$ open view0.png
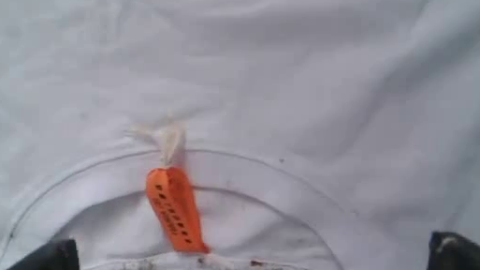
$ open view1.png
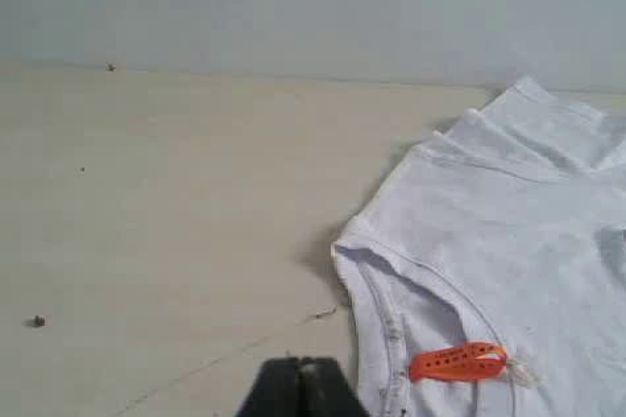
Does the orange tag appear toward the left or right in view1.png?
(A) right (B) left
(A) right
